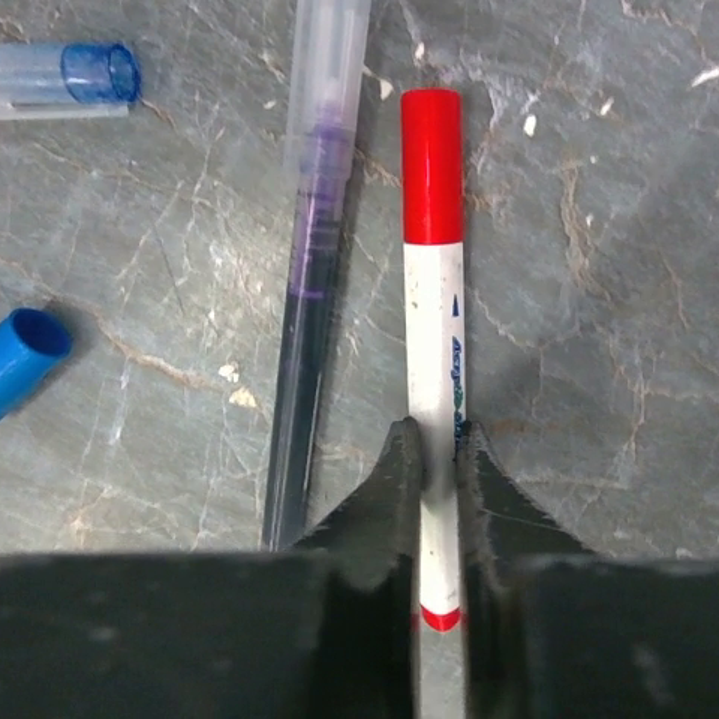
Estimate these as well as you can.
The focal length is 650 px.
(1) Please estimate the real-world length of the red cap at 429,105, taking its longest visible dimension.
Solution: 30 mm.
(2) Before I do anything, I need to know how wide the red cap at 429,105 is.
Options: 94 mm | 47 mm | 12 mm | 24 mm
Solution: 12 mm
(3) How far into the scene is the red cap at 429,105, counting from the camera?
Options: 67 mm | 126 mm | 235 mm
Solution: 126 mm
